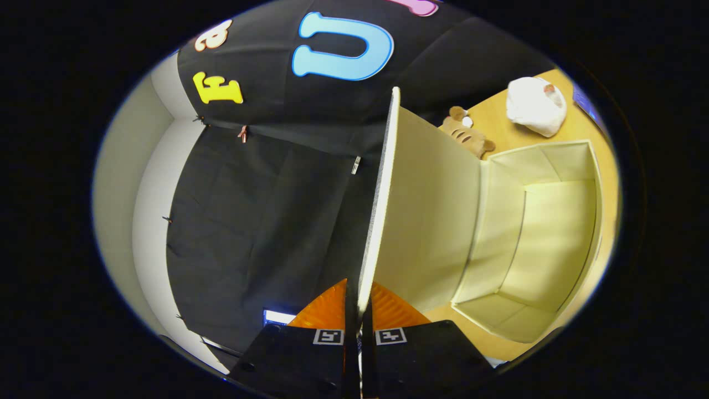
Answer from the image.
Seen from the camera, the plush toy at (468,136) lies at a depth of 17.2 inches.
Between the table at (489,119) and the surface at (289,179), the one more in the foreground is the table at (489,119).
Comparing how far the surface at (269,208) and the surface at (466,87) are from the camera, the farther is the surface at (269,208).
